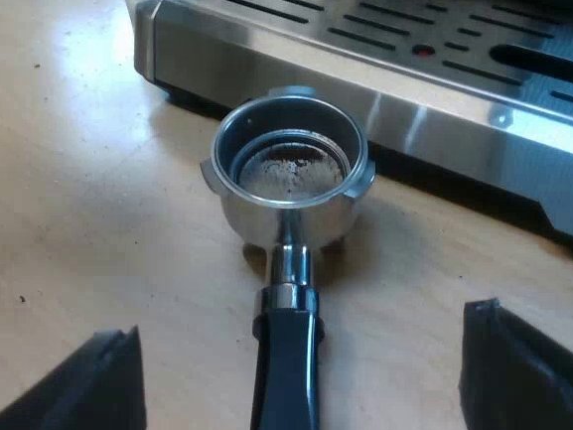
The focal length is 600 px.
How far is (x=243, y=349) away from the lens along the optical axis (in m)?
0.243

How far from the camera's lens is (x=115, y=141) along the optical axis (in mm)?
340

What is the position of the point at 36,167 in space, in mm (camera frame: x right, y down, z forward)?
(-133, -25, 326)

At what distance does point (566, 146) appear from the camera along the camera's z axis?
0.800 ft

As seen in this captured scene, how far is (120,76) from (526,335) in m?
0.341

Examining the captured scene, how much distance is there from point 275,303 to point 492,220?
0.128 m

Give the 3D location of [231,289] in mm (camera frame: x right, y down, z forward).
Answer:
(-24, 33, 264)

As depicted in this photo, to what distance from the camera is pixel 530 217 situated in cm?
28.7

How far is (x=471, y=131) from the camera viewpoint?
261 mm

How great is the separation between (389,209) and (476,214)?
0.041m

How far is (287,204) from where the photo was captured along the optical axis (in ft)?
0.697

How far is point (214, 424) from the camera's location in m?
0.221

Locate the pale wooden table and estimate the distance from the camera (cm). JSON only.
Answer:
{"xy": [56, 172], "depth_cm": 32.3}

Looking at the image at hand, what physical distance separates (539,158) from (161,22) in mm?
204

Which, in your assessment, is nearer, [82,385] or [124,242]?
[82,385]

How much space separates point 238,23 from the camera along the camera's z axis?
31.3cm

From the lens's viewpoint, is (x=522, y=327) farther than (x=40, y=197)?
No

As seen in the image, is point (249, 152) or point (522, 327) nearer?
point (522, 327)
